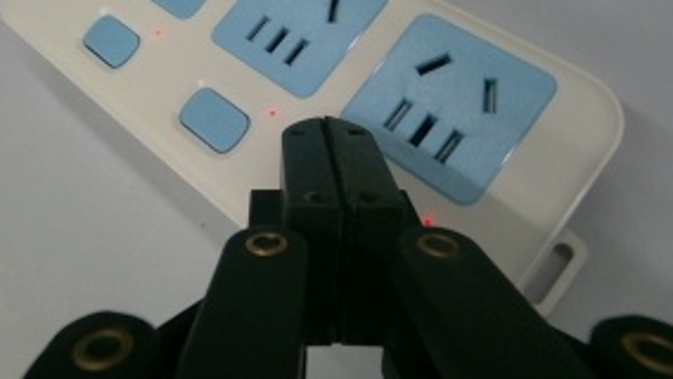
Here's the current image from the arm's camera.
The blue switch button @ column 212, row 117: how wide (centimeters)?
1.1
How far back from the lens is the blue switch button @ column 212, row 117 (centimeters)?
12.4
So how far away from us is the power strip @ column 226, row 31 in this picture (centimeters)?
13.2
